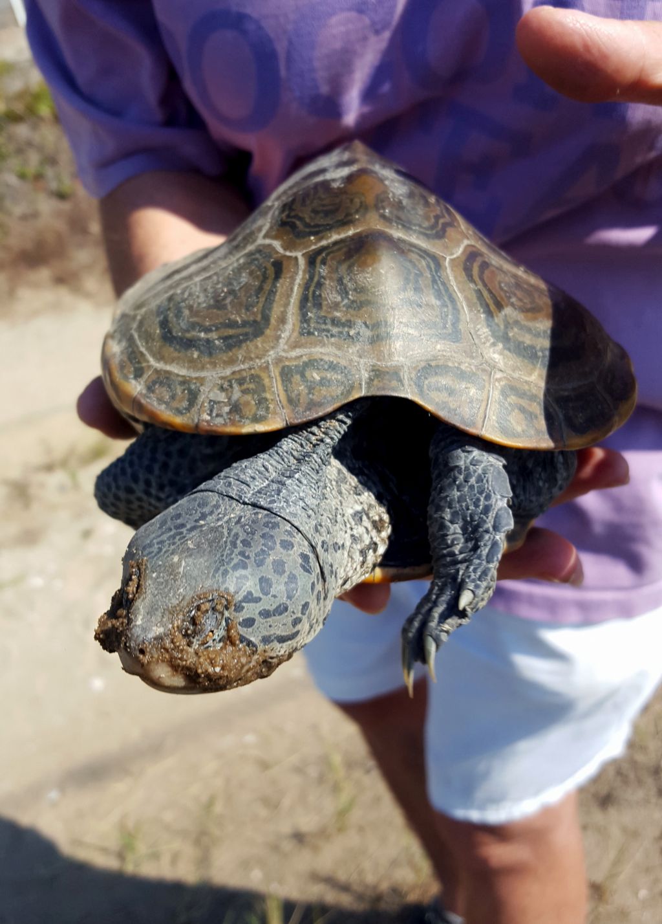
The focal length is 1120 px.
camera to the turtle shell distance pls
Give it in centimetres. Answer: Approximately 27.7 centimetres.
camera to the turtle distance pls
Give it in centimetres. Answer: Approximately 28.6 centimetres.
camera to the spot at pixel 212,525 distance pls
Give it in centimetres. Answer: Approximately 26.1 centimetres.
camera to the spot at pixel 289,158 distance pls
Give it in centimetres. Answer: Approximately 34.8 centimetres.
